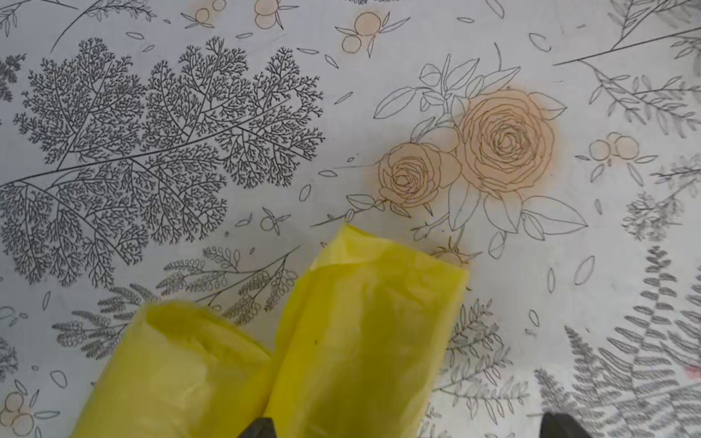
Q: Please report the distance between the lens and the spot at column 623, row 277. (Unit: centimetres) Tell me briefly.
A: Around 13.2 cm.
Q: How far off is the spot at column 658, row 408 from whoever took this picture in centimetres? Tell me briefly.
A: The camera is 12.4 cm from the spot at column 658, row 408.
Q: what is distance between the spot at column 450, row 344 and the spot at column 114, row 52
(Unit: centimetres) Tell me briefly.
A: Close to 19.5 cm.
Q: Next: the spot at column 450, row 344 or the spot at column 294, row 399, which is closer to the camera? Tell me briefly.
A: The spot at column 294, row 399.
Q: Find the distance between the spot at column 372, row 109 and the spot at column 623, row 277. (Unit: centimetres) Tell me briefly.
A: roughly 11.9 cm
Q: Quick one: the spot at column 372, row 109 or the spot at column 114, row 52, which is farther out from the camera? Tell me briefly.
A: It's the spot at column 114, row 52.
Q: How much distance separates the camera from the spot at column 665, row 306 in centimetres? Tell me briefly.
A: Its depth is about 12.7 cm.
